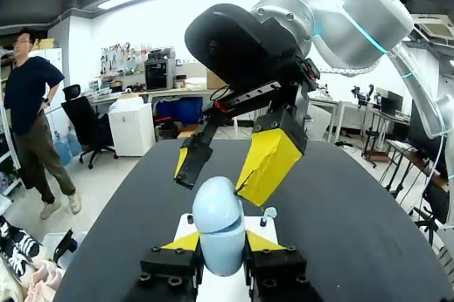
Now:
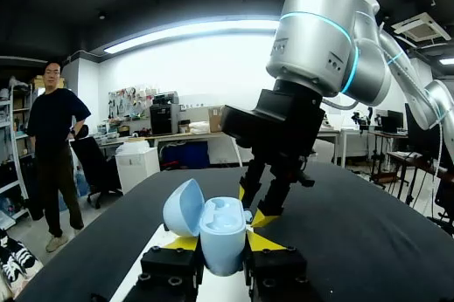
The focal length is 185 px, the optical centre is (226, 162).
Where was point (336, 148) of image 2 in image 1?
[332, 118]
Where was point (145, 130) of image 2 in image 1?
[139, 85]
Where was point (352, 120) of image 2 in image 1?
[351, 93]
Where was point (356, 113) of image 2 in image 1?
[356, 88]
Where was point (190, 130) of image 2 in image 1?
[185, 86]
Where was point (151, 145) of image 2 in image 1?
[145, 100]
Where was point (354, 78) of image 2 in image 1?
moved
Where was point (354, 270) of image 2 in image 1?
[354, 268]
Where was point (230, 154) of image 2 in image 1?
hidden
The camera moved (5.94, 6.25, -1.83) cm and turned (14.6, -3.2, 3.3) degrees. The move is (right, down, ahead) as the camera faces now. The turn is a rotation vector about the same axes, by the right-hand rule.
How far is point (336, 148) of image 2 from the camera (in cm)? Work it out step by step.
Same point in image 1: (332, 118)
Lens distortion: too large to triangulate
Depth ≈ 221.5 cm
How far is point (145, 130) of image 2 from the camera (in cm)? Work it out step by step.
Same point in image 1: (139, 85)
Lens distortion: too large to triangulate
Depth ≈ 293.6 cm
